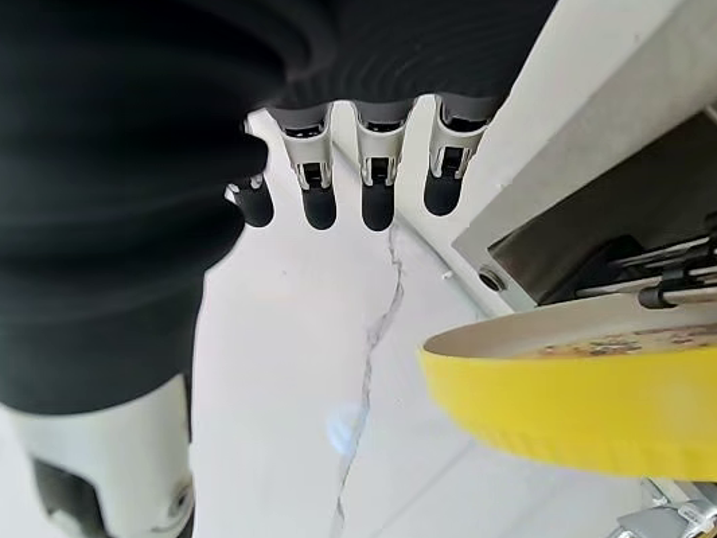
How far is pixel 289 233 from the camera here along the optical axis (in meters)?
0.498

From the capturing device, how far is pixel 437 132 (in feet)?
0.466

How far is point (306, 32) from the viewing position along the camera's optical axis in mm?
63

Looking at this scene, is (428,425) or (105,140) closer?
(105,140)

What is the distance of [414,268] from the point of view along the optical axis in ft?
1.595

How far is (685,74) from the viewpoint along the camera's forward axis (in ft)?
0.384

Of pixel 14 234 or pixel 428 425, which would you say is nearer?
pixel 14 234

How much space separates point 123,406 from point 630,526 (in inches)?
19.01

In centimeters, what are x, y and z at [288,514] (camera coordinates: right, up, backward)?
(-7.7, -27.0, -46.9)

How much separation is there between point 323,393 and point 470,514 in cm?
20.4

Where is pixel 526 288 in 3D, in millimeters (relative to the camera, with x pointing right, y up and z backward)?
(128, -15, -320)

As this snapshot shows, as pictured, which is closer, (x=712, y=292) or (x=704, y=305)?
(x=712, y=292)

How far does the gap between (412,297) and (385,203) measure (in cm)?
31.7

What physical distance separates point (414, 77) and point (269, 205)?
104 mm

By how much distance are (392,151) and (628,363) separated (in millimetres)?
98

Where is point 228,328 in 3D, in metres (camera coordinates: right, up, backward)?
(-0.151, -0.070, -0.493)

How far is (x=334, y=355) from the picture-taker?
482mm

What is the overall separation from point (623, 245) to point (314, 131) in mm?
219

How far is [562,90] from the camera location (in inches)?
6.23

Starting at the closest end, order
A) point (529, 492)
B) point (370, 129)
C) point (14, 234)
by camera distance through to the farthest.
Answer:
point (14, 234), point (370, 129), point (529, 492)

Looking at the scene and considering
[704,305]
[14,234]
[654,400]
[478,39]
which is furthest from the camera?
[704,305]

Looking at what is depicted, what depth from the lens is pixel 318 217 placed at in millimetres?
181

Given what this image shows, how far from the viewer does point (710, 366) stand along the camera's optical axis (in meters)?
0.096
